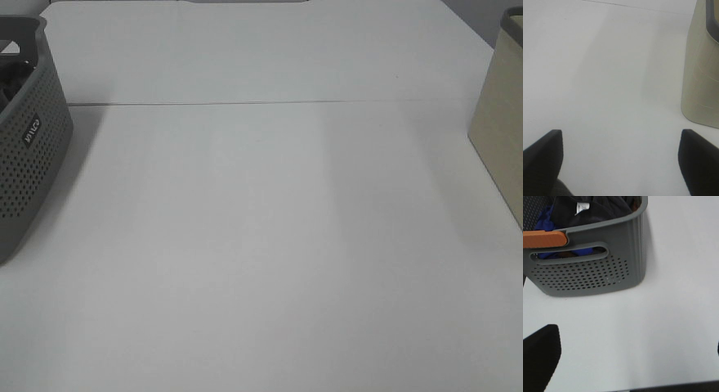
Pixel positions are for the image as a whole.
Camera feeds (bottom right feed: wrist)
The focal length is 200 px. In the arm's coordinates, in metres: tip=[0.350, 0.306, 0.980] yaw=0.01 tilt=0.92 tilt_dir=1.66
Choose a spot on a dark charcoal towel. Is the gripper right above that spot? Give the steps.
Dark charcoal towel: at (602, 208)
Where the gripper would land: (649, 383)
Offset right in the picture ≈ -0.091 m
Offset up in the picture ≈ 0.319 m
Picture right, in the arm's axes = (cos(yaw), sin(yaw)) = (cos(0.01), sin(0.01)) = (1.000, 0.010)
Picture up, in the arm's axes = (-sin(yaw), cos(yaw)) = (-0.010, 1.000)
Move = offset right · picture right + offset up · picture up = -0.091 · (1.000, 0.010) + 0.319 · (-0.010, 1.000) = (-0.094, 0.318) m
New position = tip + move = (0.350, 0.306) + (-0.094, 0.318) = (0.256, 0.624) m
Distance to move = √((-0.094)² + 0.318²) = 0.332 m
Lined up (within 0.02 m)? 0.332 ≥ 0.02, so no
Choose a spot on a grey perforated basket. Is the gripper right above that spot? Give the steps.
Grey perforated basket: at (587, 275)
Where the gripper would land: (649, 383)
Offset right in the picture ≈ -0.110 m
Offset up in the picture ≈ 0.172 m
Picture right, in the arm's axes = (cos(yaw), sin(yaw)) = (cos(0.01), sin(0.01)) = (1.000, 0.010)
Picture up, in the arm's axes = (-sin(yaw), cos(yaw)) = (-0.010, 1.000)
Move = offset right · picture right + offset up · picture up = -0.110 · (1.000, 0.010) + 0.172 · (-0.010, 1.000) = (-0.112, 0.171) m
New position = tip + move = (0.350, 0.306) + (-0.112, 0.171) = (0.238, 0.477) m
Distance to move = √((-0.112)² + 0.171²) = 0.204 m
Lined up (within 0.02 m)? 0.204 ≥ 0.02, so no
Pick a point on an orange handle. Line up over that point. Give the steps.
Orange handle: at (536, 238)
Where the gripper would land: (649, 383)
Offset right in the picture ≈ -0.144 m
Offset up in the picture ≈ 0.158 m
Picture right, in the arm's axes = (cos(yaw), sin(yaw)) = (cos(0.01), sin(0.01)) = (1.000, 0.010)
Picture up, in the arm's axes = (-sin(yaw), cos(yaw)) = (-0.010, 1.000)
Move = offset right · picture right + offset up · picture up = -0.144 · (1.000, 0.010) + 0.158 · (-0.010, 1.000) = (-0.146, 0.157) m
New position = tip + move = (0.350, 0.306) + (-0.146, 0.157) = (0.204, 0.463) m
Distance to move = √((-0.146)² + 0.157²) = 0.214 m
Lined up before the move (within 0.02 m)? 0.214 ≥ 0.02, so no
